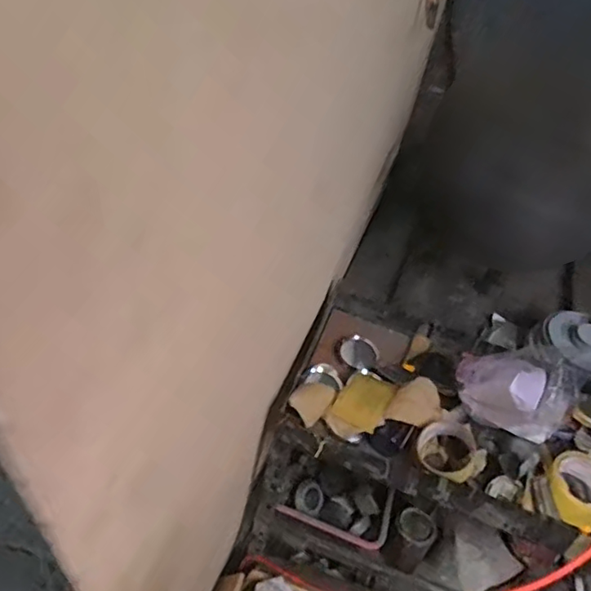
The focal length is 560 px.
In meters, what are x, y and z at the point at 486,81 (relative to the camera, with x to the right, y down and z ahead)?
(0.414, -0.464, 1.221)

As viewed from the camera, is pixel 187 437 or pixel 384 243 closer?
pixel 187 437

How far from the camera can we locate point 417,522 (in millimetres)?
1036

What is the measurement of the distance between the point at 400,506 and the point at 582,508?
323 mm

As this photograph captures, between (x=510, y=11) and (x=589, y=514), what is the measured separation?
944mm

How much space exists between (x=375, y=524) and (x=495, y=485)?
0.304 metres

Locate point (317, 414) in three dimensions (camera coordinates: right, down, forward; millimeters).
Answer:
(33, 183, 869)

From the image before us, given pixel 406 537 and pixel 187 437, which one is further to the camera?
pixel 406 537

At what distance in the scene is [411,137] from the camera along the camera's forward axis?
1.336 meters

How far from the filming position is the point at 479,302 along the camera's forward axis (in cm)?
128.1

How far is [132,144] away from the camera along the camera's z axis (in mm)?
372

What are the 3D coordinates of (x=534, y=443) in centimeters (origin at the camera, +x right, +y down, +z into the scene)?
(36.5, 22.6, 86.1)

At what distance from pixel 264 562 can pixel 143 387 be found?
0.802m

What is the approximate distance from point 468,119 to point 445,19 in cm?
21.7

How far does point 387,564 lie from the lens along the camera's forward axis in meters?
1.014

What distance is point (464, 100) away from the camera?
125.4cm

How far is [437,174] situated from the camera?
1343mm

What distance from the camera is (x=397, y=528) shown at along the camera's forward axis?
3.321 feet

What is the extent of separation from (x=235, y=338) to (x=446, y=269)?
82.5 cm

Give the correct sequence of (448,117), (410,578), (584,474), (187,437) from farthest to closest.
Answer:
(448,117) → (410,578) → (584,474) → (187,437)

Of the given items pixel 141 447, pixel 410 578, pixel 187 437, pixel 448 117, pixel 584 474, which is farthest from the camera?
pixel 448 117

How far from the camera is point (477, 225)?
1323mm
